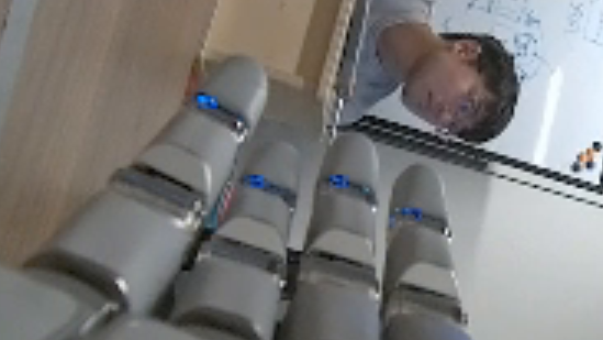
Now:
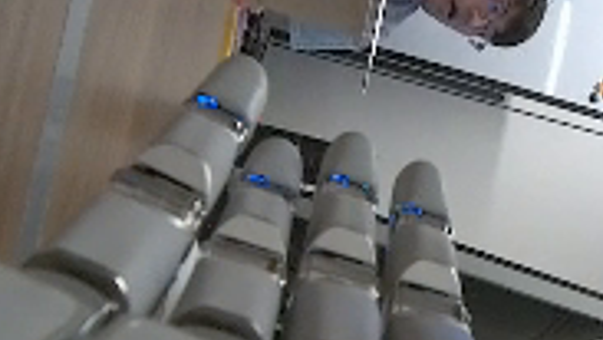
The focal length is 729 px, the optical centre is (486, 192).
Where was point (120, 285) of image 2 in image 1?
on the gripper
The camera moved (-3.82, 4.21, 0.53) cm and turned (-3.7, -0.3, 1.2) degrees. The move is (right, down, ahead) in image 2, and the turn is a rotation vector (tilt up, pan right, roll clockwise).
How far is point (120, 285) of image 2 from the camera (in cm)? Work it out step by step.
In image 1: it moves with the camera, so can't triangulate
Depth by eye ≈ 9.1 cm
